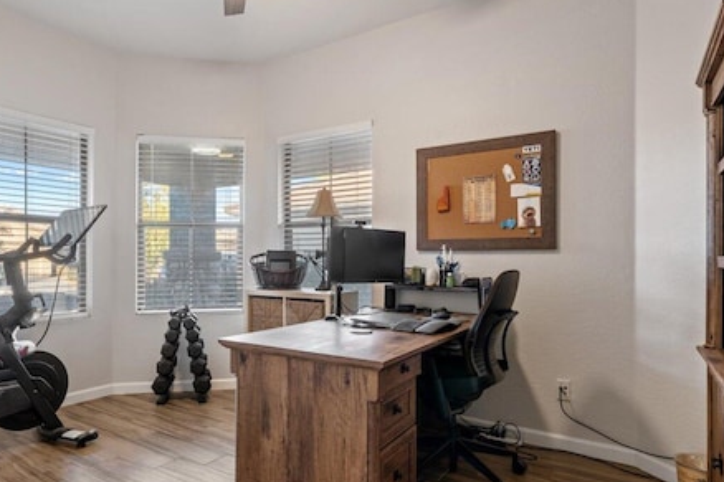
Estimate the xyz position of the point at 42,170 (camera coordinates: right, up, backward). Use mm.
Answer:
(-2479, 545, -3340)

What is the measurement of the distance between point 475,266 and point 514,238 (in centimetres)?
31

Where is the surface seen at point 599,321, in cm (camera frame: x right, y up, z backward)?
(138, -48, -292)

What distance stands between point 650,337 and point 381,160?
2.04 metres

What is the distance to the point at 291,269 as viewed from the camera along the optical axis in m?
3.58

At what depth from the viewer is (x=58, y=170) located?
3.45m

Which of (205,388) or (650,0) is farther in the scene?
(205,388)

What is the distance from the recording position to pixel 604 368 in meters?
2.89

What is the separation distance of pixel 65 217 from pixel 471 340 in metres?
2.62

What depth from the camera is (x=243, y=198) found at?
13.7 ft

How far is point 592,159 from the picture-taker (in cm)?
298

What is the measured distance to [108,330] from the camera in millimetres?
3722

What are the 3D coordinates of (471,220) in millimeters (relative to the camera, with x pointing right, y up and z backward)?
(718, 131, -3261)

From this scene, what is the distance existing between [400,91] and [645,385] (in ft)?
8.06

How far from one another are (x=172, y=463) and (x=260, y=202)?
2359 millimetres

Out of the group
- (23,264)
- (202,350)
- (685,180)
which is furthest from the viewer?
(202,350)

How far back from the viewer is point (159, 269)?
397 centimetres

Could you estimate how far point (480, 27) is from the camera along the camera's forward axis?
11.0ft

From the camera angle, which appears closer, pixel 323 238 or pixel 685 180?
pixel 685 180

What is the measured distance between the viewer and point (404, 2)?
11.1 ft

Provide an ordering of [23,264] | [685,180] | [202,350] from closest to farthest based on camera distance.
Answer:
1. [685,180]
2. [23,264]
3. [202,350]

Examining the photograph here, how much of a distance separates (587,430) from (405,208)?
1.82 meters

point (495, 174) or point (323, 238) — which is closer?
point (495, 174)
